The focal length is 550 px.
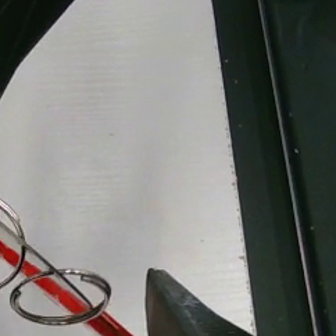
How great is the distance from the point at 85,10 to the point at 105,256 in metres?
0.173

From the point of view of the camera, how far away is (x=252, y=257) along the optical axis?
12.29 inches

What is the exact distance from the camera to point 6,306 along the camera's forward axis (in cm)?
28.5

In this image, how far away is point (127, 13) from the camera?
0.376 m

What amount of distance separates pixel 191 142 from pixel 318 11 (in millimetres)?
127

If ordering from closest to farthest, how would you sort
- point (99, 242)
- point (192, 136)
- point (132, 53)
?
1. point (99, 242)
2. point (192, 136)
3. point (132, 53)

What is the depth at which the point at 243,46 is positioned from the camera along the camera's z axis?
0.376m

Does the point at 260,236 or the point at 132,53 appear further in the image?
the point at 132,53

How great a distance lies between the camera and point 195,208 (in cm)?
32.1

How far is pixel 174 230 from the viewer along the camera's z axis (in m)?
0.313

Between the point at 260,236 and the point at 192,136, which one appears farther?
the point at 192,136

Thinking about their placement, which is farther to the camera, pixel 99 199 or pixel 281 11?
pixel 281 11

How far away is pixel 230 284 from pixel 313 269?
0.046 metres

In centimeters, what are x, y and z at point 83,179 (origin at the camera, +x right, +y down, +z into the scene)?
(-5.0, 0.7, 32.2)

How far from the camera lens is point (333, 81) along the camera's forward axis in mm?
362

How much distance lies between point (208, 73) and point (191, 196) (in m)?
0.086

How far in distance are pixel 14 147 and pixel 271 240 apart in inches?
6.32

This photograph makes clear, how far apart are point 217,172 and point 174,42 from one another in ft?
0.315

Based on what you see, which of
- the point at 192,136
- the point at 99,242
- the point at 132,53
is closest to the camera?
the point at 99,242

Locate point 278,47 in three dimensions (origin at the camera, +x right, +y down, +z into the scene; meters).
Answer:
(0.068, -0.075, 0.371)

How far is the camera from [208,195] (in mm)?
325

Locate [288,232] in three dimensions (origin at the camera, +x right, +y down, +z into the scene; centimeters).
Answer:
(6.7, 3.7, 32.1)

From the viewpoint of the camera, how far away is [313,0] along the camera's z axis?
38.7 cm
